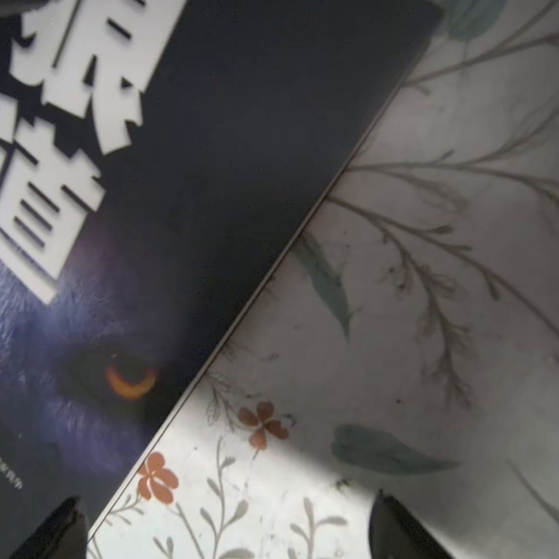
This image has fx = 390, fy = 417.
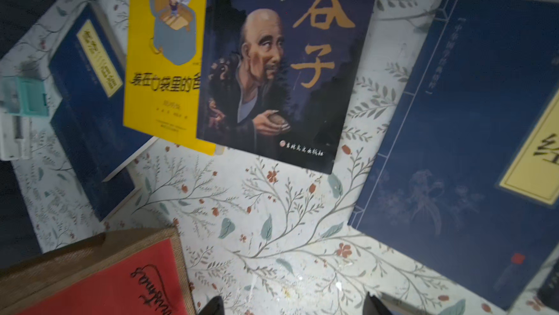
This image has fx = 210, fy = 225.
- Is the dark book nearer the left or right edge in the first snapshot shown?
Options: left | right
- left
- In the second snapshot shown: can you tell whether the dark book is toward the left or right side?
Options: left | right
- right
